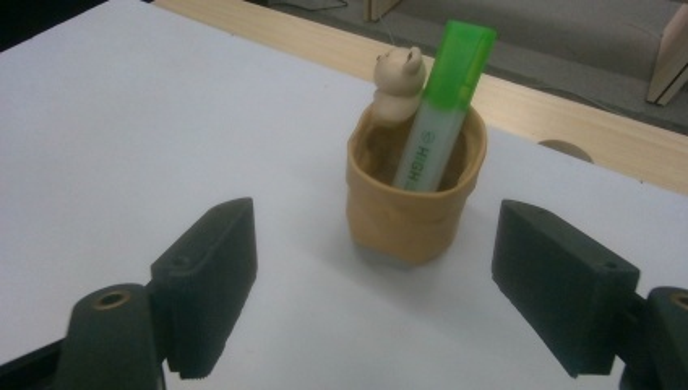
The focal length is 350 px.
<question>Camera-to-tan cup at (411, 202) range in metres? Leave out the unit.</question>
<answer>0.157</answer>
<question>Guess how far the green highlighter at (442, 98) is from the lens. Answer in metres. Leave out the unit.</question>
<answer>0.176</answer>
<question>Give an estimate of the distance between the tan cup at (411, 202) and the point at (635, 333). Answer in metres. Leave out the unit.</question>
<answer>0.099</answer>
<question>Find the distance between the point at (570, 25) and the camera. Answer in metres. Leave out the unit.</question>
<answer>1.620</answer>
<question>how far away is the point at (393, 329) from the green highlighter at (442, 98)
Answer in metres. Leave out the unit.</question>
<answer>0.128</answer>
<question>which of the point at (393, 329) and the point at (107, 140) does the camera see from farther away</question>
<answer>point at (107, 140)</answer>
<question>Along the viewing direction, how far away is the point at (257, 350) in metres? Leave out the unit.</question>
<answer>0.194</answer>
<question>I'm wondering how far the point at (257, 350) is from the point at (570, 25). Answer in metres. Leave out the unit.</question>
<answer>1.999</answer>
